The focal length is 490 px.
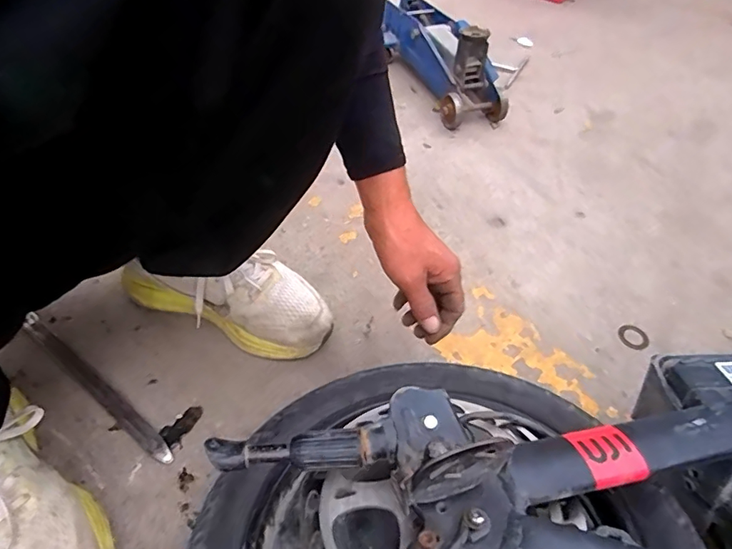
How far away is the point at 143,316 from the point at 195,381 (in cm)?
12.0

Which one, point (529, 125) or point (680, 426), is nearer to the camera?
point (680, 426)

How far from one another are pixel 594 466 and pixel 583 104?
0.906 meters

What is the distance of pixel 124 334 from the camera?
0.566 metres

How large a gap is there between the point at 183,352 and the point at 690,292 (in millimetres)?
669

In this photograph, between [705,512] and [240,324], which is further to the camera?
[240,324]

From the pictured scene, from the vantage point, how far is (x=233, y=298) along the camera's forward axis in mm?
531

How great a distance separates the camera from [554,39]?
1.252m

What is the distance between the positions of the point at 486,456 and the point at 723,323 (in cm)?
55.1

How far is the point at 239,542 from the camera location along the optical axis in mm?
339

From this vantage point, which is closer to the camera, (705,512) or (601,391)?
(705,512)

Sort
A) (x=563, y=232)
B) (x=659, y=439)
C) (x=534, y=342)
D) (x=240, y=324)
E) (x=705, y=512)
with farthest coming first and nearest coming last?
1. (x=563, y=232)
2. (x=534, y=342)
3. (x=240, y=324)
4. (x=705, y=512)
5. (x=659, y=439)

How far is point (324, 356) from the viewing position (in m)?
0.565

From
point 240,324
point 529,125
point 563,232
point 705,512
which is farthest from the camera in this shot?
point 529,125

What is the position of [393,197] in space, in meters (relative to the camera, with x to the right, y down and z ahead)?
(0.025, -0.069, 0.437)

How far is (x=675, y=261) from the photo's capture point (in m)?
0.708

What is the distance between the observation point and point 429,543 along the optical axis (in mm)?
264

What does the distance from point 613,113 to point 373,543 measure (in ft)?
3.251

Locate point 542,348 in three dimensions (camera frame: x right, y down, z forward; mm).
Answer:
(215, 90, 596)

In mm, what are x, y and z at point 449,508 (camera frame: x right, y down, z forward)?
(50, 139, 290)

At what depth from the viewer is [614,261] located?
2.302 feet

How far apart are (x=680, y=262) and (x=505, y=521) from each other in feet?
1.934

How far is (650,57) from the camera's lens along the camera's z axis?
4.087ft
